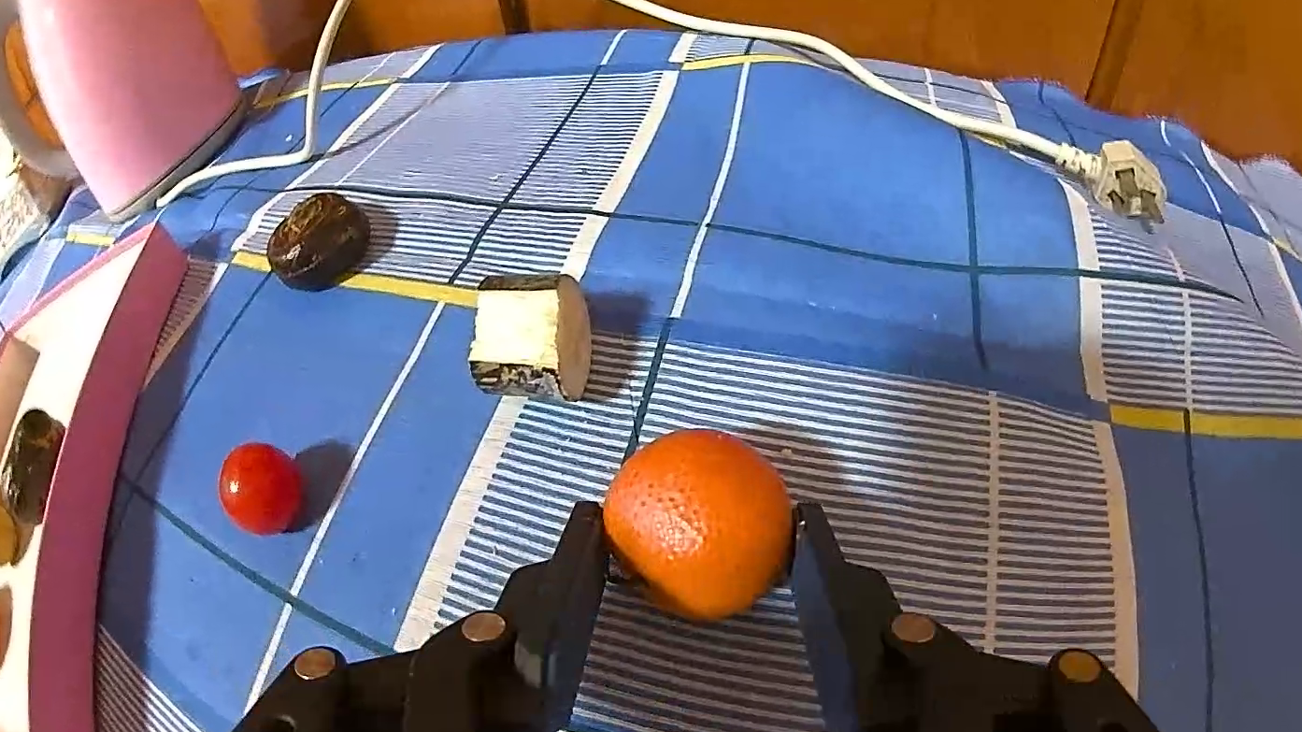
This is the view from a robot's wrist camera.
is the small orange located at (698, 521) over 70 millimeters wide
no
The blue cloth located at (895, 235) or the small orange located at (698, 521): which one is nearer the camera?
the small orange
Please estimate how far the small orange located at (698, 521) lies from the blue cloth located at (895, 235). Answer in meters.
around 0.134 meters
